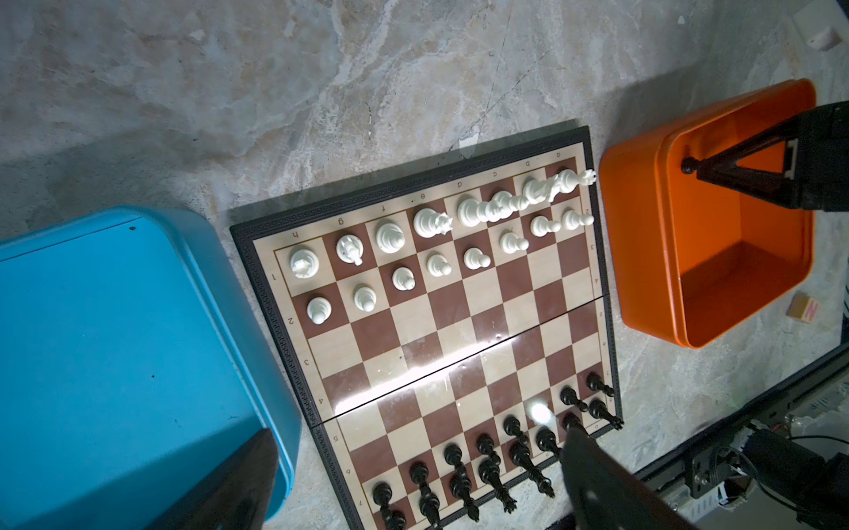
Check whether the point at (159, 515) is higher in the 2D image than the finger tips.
no

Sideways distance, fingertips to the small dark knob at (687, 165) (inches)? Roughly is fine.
11 in right

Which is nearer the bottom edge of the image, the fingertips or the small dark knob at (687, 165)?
the fingertips

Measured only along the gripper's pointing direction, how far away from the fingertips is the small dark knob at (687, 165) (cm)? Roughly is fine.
25 cm

